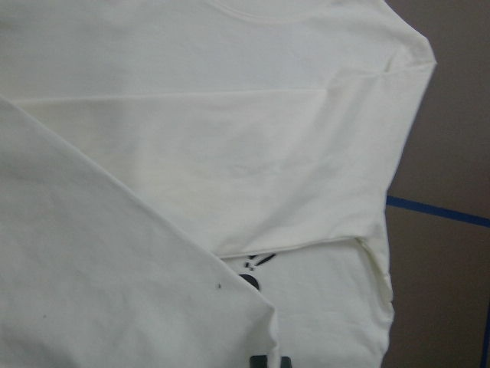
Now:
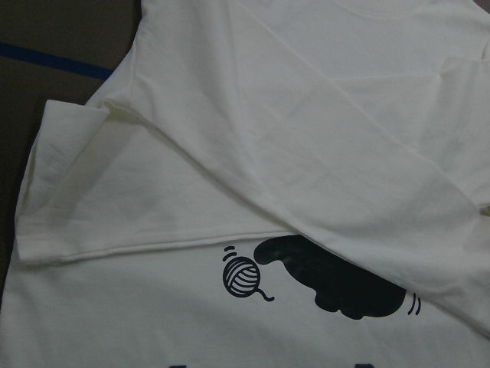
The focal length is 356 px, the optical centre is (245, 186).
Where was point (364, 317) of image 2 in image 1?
out of view
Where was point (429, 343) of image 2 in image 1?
out of view
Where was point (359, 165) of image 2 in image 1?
out of view
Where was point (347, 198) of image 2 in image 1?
out of view
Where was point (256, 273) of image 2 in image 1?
out of view
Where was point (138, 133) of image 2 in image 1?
out of view
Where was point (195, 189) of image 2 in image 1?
out of view
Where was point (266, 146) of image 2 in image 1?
out of view
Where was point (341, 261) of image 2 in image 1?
out of view
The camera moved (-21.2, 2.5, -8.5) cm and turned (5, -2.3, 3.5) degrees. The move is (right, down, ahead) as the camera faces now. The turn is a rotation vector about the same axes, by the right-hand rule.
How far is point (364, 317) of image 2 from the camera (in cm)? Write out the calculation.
Match in image 1: out of view, so can't triangulate
Depth ~ 24.9 cm
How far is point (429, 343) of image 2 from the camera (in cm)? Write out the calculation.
Match in image 1: out of view, so can't triangulate
Depth ~ 26.3 cm
